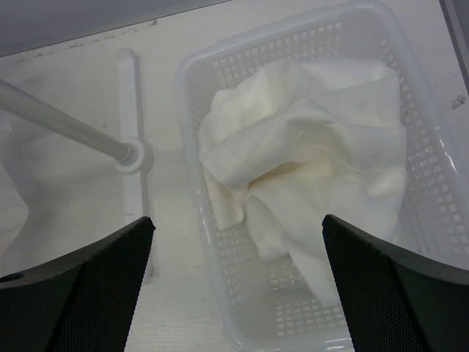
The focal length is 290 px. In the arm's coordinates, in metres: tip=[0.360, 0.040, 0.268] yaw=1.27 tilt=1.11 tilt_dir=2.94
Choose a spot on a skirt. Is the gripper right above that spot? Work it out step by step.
Skirt: pixel (308, 132)
Where the gripper would land: (269, 230)
Offset right in the image ≈ 0.044 m
Offset up in the image ≈ 0.090 m
Image right, in the arm's axes = (cos(yaw), sin(yaw)) = (cos(1.27), sin(1.27)) = (0.296, 0.955)
Image up, in the arm's axes = (-sin(yaw), cos(yaw)) = (-0.955, 0.296)
Move = offset right · image right + offset up · image up = 0.044 · (0.296, 0.955) + 0.090 · (-0.955, 0.296) = (-0.073, 0.069) m
Target = tip + move = (0.360, 0.040) + (-0.073, 0.069) = (0.287, 0.109) m
Length of the move = √((-0.073)² + 0.069²) = 0.100 m
Lined up (within 0.02 m)? 0.100 ≥ 0.02, so no
